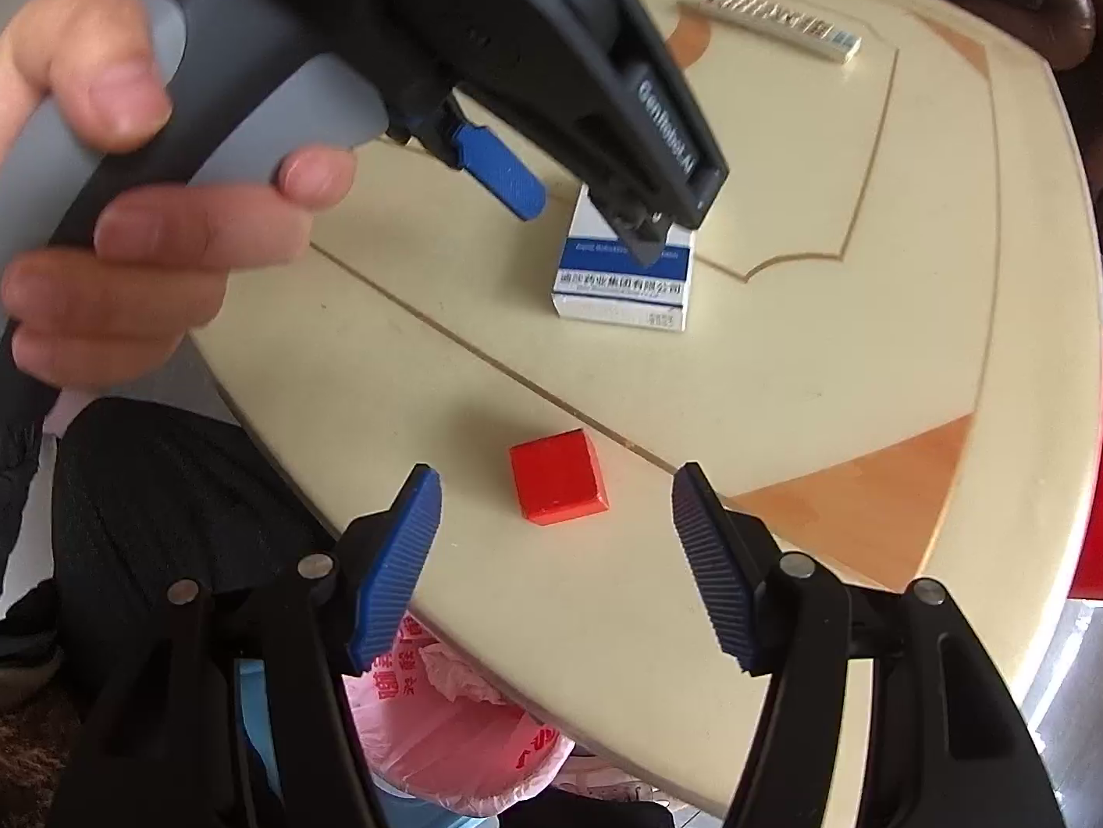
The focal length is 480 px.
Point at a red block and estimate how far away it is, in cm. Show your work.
Position in the image: (558, 478)
Edges: (547, 437), (567, 519)
Apparent size = sqrt((567 - 547)**2 + (519 - 437)**2) = 84 px
Actual size ~ 3.2 cm
Distance = focal length * actual size / apparent size = 480 * 3.2 / 84 = 18.3 cm
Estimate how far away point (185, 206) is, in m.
0.07
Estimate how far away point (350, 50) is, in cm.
7.6
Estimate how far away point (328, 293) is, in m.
0.28
